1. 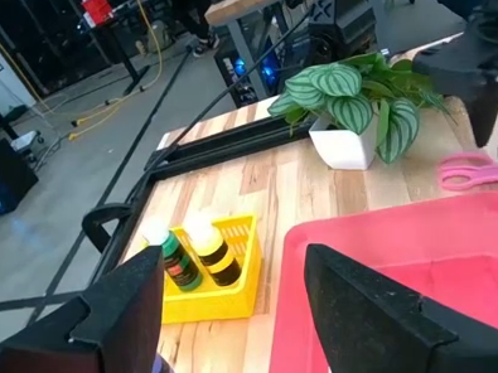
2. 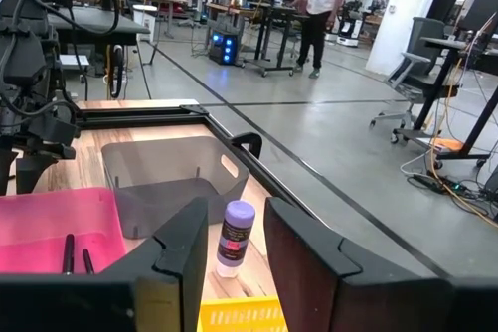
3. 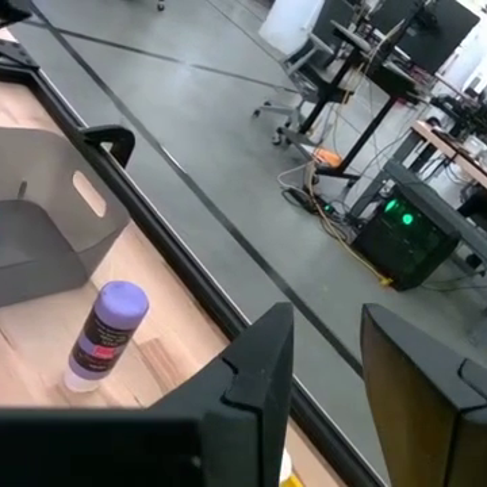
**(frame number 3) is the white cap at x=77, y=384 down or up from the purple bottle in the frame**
down

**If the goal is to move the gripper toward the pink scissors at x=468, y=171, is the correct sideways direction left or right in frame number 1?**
right

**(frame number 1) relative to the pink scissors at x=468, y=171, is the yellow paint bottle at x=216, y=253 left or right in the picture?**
left

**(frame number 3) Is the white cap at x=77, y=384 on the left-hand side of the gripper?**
yes

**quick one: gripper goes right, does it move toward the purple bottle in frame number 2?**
yes

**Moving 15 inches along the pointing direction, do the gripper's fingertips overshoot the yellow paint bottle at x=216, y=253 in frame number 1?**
yes

